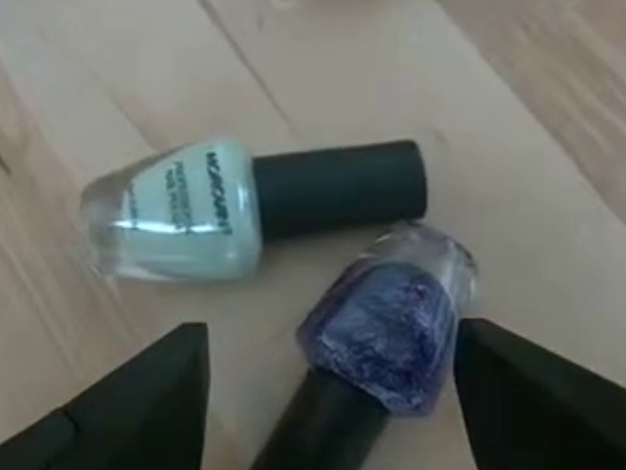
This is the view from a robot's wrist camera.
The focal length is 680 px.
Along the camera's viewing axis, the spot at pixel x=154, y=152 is six inches out.
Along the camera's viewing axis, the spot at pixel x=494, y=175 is six inches out.
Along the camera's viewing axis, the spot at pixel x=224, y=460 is five inches out.
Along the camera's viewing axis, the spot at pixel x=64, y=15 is six inches out.
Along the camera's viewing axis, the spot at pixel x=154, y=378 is three inches out.
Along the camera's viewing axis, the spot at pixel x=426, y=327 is five inches out.
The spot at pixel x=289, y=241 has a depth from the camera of five inches.
